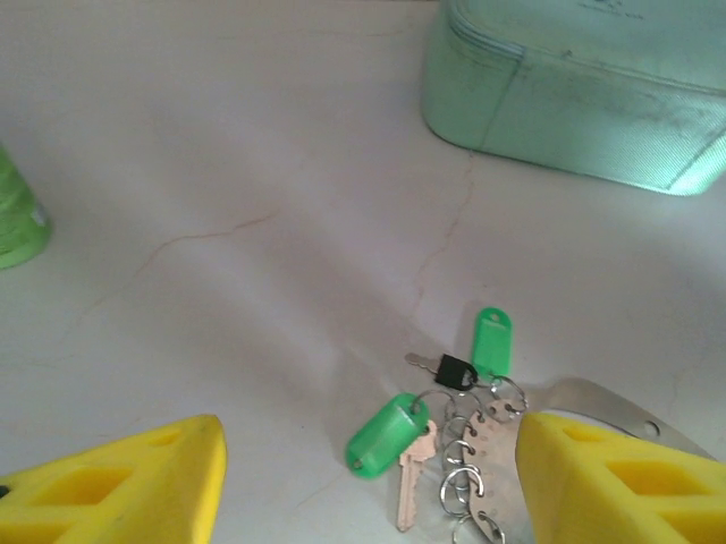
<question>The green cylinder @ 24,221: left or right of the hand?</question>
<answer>My answer: left.</answer>
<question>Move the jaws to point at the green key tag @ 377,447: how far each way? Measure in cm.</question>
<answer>Correction is 0.4 centimetres right and 9.6 centimetres down.</answer>
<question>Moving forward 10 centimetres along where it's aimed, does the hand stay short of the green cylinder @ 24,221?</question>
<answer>Yes</answer>
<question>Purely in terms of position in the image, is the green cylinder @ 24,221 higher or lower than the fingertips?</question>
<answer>In the image, the green cylinder @ 24,221 appears higher than the fingertips.</answer>
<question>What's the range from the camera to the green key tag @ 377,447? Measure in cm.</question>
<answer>Depth: 21.3 centimetres.</answer>
